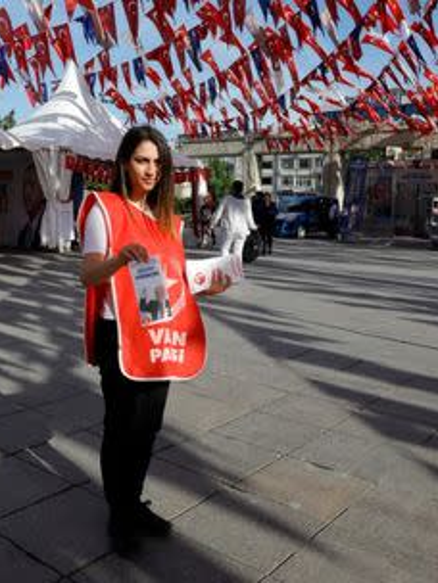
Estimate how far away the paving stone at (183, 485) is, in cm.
308.8
